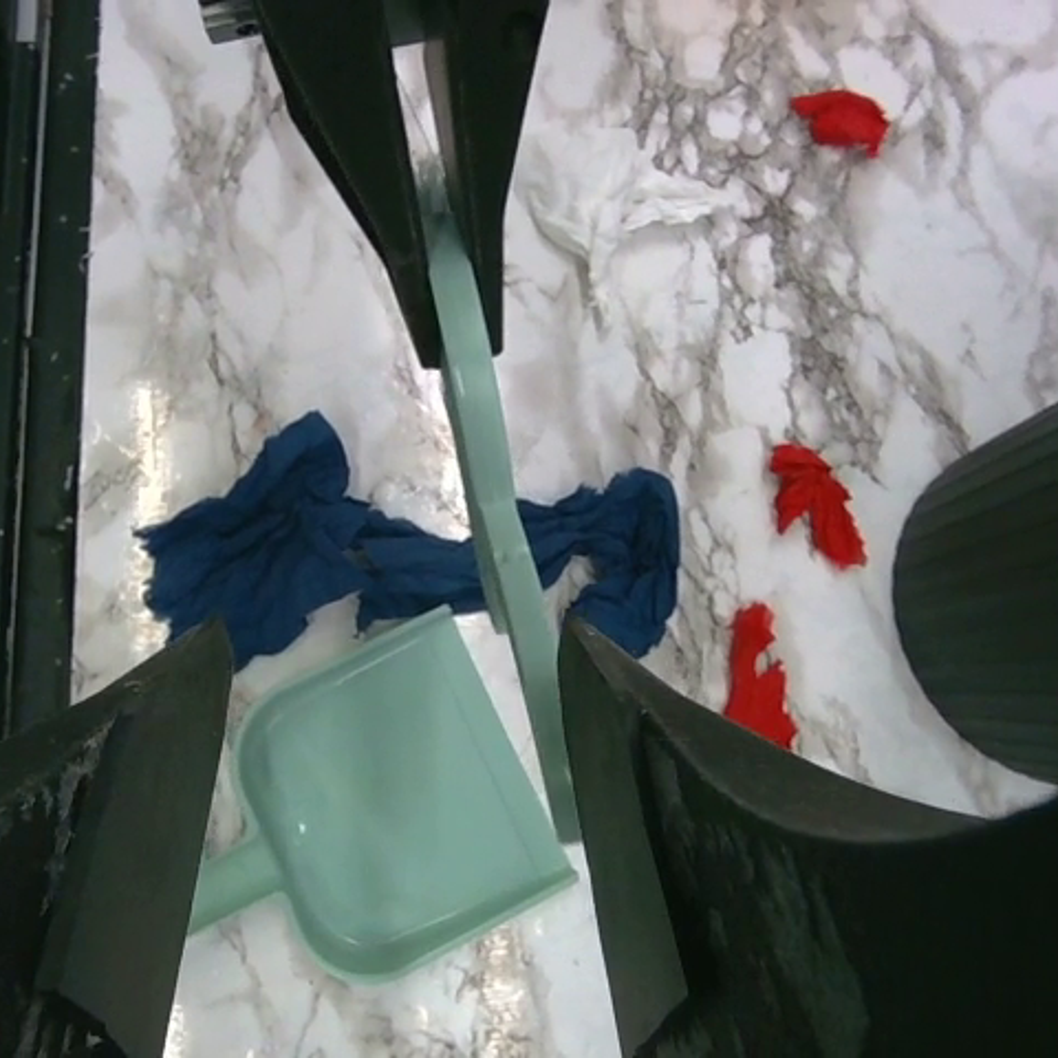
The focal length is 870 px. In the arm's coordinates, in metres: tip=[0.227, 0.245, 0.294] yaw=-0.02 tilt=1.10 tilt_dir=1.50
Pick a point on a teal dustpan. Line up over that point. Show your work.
Teal dustpan: at (400, 825)
Going straight down, the gripper lands at: (368, 703)
Error right in the image: about 0.015 m
Error up in the image: about -0.057 m
Image right, in the arm's axes = (cos(yaw), sin(yaw)) = (cos(-0.02), sin(-0.02)) = (1.000, -0.020)
Image up, in the arm's axes = (-sin(yaw), cos(yaw)) = (0.020, 1.000)
Move = error right * image right + error up * image up = 0.015 * (1.000, -0.020) + (-0.057) * (0.020, 1.000) = (0.014, -0.057) m
New position = tip + move = (0.227, 0.245) + (0.014, -0.057) = (0.241, 0.188) m
Distance to move = sqrt(0.014^2 + (-0.057)^2) = 0.059 m
Lined up to begin with (within 0.02 m)? 0.059 >= 0.02, so no
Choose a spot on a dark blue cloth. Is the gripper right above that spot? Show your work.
Dark blue cloth: at (256, 556)
Going straight down, the gripper lands at: (368, 703)
Error right in the image: about -0.054 m
Error up in the image: about 0.070 m
Image right, in the arm's axes = (cos(yaw), sin(yaw)) = (cos(-0.02), sin(-0.02)) = (1.000, -0.020)
Image up, in the arm's axes = (-sin(yaw), cos(yaw)) = (0.020, 1.000)
Move = error right * image right + error up * image up = -0.054 * (1.000, -0.020) + 0.070 * (0.020, 1.000) = (-0.053, 0.071) m
New position = tip + move = (0.227, 0.245) + (-0.053, 0.071) = (0.174, 0.316) m
Distance to move = sqrt((-0.053)^2 + 0.071^2) = 0.089 m
Lined up (within 0.02 m)? 0.089 >= 0.02, so no
